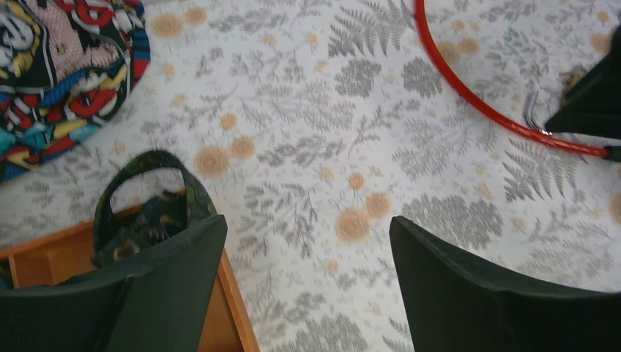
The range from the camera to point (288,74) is 414 mm.
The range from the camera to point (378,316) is 344 mm.
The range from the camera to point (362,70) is 427 mm.
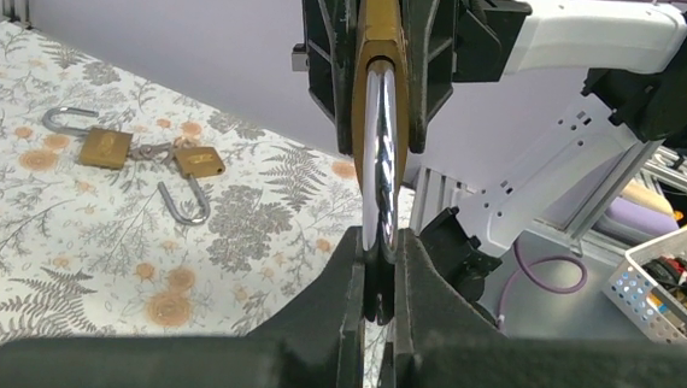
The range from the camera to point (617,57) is 396 mm.
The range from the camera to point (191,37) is 861 mm.
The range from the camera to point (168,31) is 865 mm.
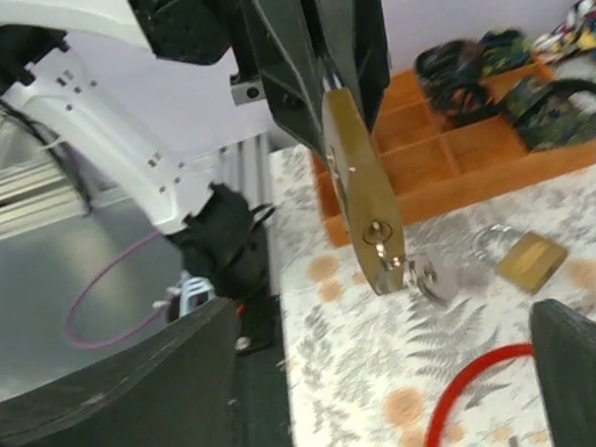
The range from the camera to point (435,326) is 611 mm.
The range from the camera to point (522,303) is 589 mm.
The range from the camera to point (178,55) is 394 mm.
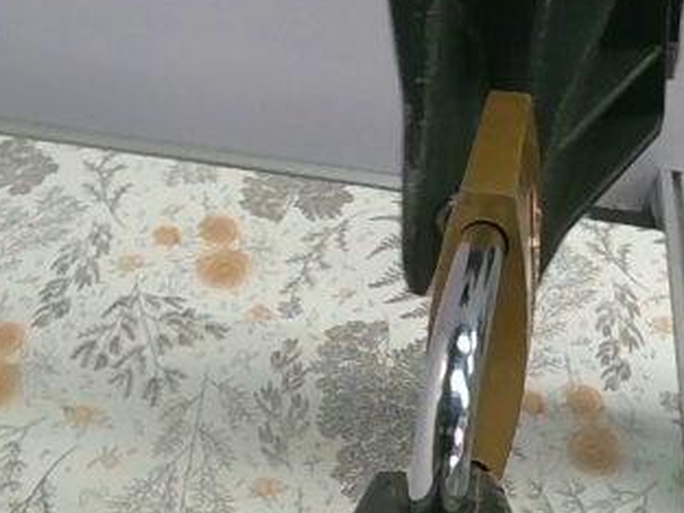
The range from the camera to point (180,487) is 589 mm.
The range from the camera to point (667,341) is 688 mm.
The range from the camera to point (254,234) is 750 mm.
